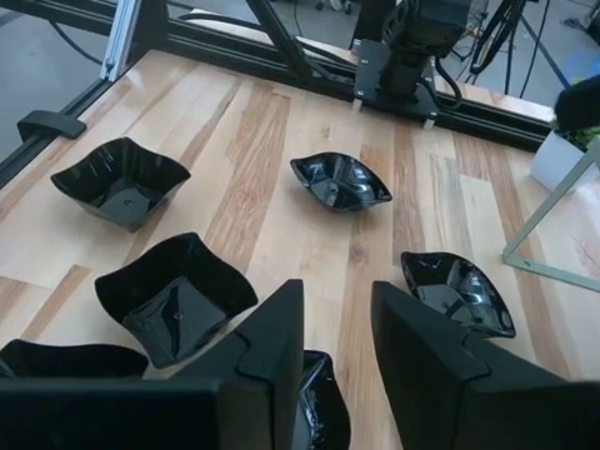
how far pixel [329, 418] from pixel [146, 311]
a: 6.1 in
b: 42.7 in
c: 22.3 in
d: 11.7 in
Answer: a
Which would the camera see as farther away: pixel [348, 360] or pixel [486, 53]?
a: pixel [348, 360]
b: pixel [486, 53]
Answer: b
Which is further off, pixel [146, 311] or pixel [225, 224]?
a: pixel [225, 224]
b: pixel [146, 311]
Answer: a
From where the camera stands, is pixel [329, 418] or pixel [84, 111] closer?
a: pixel [84, 111]
b: pixel [329, 418]
Answer: b
Taking depth into account, what's the distance between pixel [225, 224] and pixel [416, 269]?
a: 2.2 in
b: 3.3 in
c: 7.1 in
d: 4.8 in
Answer: c
How much distance separates the camera from pixel [416, 269]?
a: 130.5 in
b: 29.9 in
c: 62.5 in
d: 14.3 in
Answer: d
Estimate how far pixel [486, 53] lies from pixel [84, 111] in the physical scene.
a: 55.1 in
b: 150.7 in
c: 91.2 in
d: 33.4 in
Answer: a
